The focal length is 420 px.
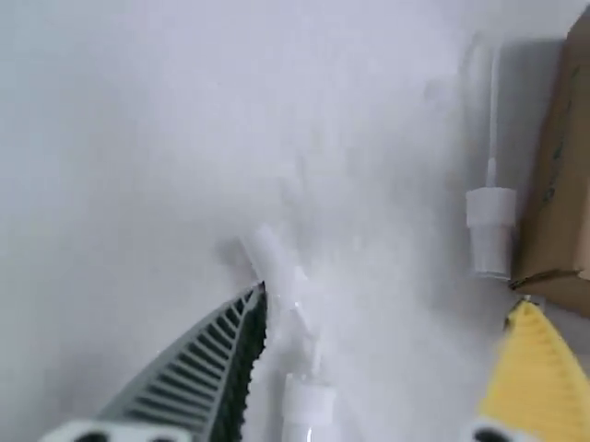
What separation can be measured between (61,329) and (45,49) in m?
0.13

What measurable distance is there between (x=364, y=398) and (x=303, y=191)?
0.10 metres

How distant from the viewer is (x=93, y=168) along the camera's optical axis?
0.20 m

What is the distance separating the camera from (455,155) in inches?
7.99

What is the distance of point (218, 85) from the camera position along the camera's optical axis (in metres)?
0.20

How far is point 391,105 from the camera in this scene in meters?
0.20

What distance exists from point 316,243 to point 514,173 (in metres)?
0.10

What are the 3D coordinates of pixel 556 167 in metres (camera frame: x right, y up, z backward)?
(0.116, 0.022, -0.180)

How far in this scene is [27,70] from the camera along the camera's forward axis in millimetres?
202

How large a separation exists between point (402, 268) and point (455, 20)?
0.13 metres

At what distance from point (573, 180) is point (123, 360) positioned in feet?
0.65

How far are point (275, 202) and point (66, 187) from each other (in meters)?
0.10

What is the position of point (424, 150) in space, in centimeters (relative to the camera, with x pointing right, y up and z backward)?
(6.7, 3.3, -20.2)

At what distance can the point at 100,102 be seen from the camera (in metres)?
0.20

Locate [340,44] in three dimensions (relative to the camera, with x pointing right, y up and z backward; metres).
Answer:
(0.027, 0.086, -0.209)

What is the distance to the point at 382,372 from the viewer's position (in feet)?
0.61

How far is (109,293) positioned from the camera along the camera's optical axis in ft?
0.62

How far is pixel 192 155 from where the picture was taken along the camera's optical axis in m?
0.20
